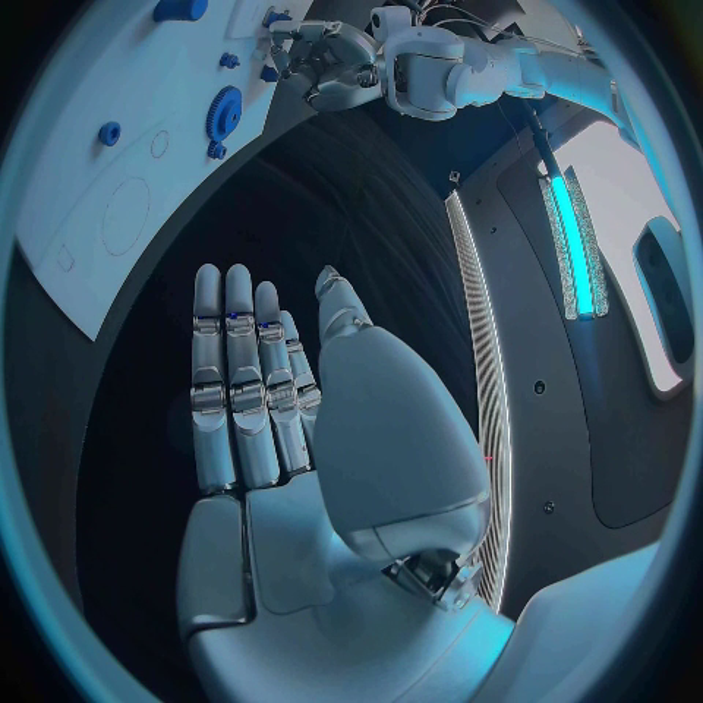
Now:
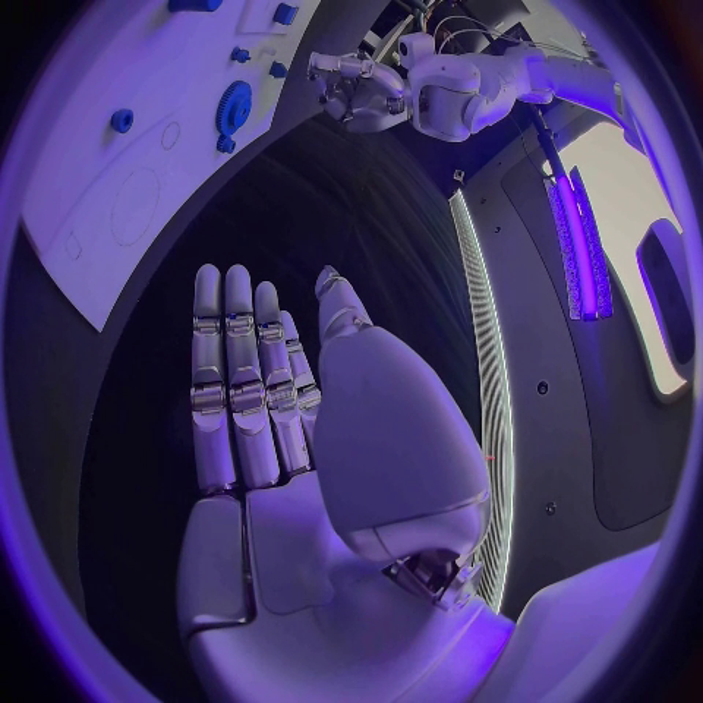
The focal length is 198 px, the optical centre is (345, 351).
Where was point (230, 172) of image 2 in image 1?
[222, 177]
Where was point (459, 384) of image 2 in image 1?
[456, 386]
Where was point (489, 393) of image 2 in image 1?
[487, 394]
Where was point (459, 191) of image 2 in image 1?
[454, 192]
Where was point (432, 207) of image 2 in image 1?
[428, 208]
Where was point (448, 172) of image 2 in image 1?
[444, 173]
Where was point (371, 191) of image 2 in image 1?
[366, 193]
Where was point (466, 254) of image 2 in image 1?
[462, 254]
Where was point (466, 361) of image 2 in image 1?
[463, 362]
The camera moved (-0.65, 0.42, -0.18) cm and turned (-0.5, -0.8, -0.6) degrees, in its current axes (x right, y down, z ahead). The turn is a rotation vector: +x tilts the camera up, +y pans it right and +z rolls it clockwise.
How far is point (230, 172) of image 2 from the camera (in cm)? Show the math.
Match in image 1: (222, 177)
Lens distortion: too large to triangulate
Depth ≈ 26.0 cm
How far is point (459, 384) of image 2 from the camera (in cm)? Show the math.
Match in image 1: (456, 386)
Lens distortion: too large to triangulate
Depth ≈ 110.0 cm
